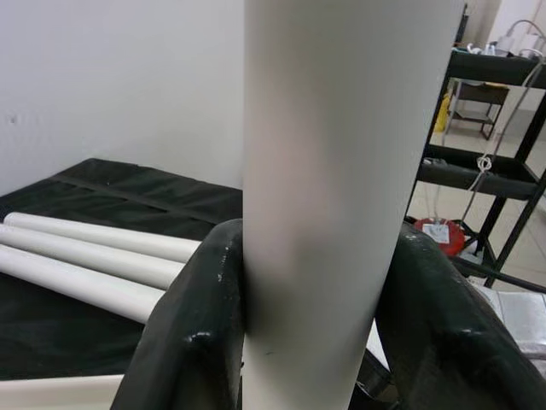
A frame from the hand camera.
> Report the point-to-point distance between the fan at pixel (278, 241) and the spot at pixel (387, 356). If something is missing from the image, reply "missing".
missing
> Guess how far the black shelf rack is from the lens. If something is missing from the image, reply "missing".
89.5 cm
